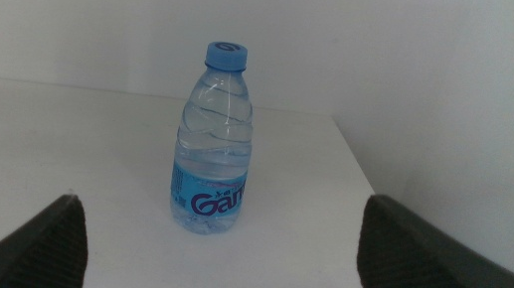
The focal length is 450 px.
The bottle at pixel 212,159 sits 9.4 inches from the gripper's fingertips.
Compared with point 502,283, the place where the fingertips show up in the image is higher.
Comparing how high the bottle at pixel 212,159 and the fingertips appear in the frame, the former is higher.
